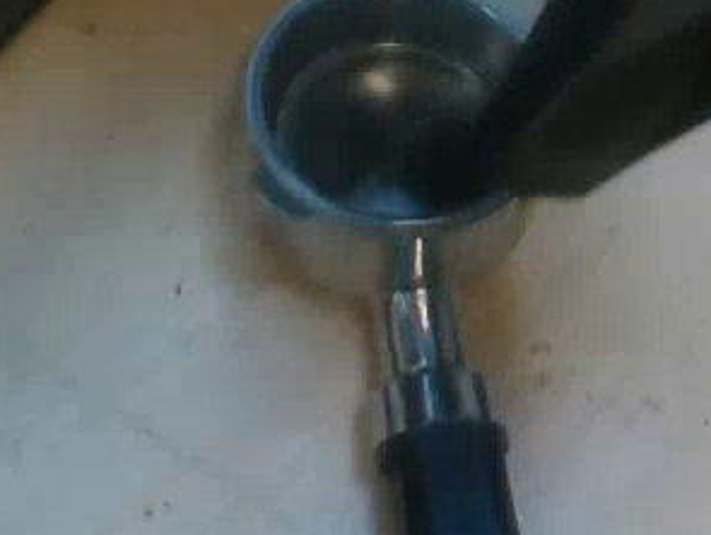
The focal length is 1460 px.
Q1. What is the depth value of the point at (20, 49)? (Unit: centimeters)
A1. 32 centimeters

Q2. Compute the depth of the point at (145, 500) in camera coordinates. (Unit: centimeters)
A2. 28 centimeters

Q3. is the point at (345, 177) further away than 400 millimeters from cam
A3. no

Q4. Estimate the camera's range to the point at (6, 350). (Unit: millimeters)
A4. 291 millimeters

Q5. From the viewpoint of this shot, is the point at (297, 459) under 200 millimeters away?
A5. no

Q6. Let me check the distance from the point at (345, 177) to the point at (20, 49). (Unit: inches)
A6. 3 inches

